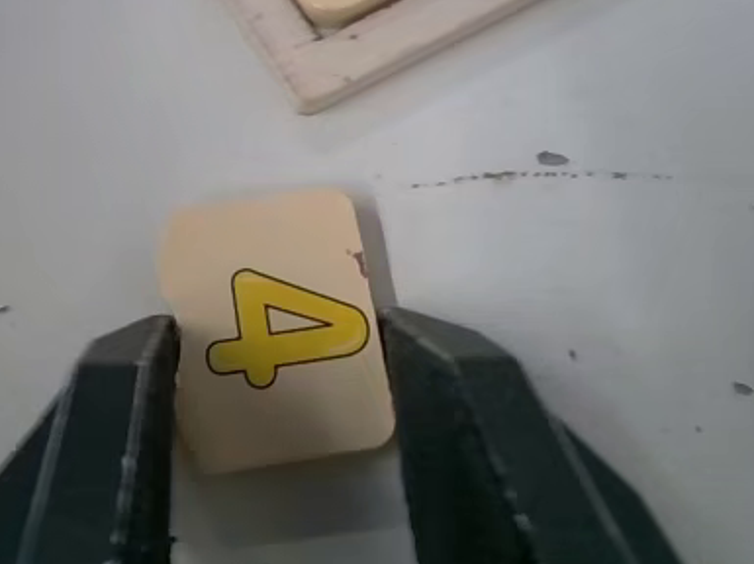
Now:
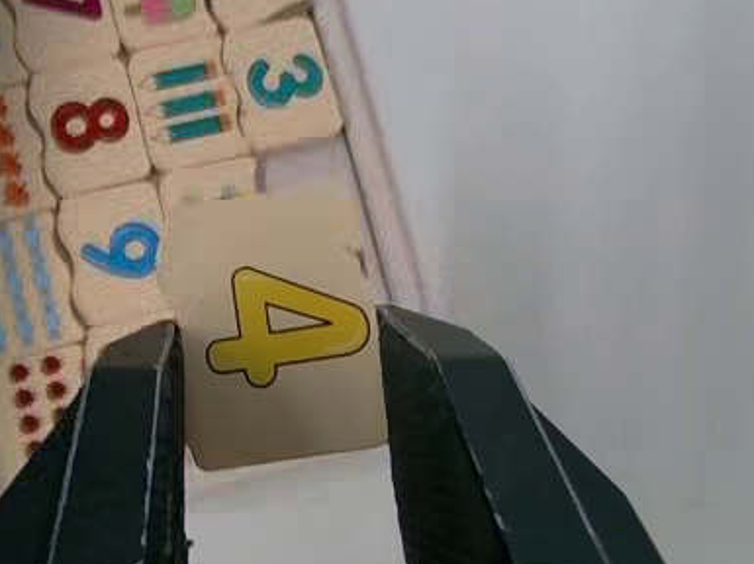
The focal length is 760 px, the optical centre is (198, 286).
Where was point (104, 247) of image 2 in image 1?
out of view
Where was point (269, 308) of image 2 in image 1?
moved
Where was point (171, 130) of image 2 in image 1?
out of view
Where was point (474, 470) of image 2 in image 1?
on the gripper
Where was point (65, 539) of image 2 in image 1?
on the gripper
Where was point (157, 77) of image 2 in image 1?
out of view
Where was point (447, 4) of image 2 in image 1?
out of view
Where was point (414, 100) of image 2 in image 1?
out of view
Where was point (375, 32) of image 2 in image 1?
out of view
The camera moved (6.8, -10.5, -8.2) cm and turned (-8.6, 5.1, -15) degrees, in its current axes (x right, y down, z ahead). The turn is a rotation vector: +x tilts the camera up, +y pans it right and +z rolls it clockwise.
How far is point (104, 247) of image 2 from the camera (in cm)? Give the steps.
Match in image 1: out of view, so can't triangulate
Depth ≈ 20.1 cm
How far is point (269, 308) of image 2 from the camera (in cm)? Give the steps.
Match in image 1: it moved, so can't triangulate
Depth ≈ 10.0 cm
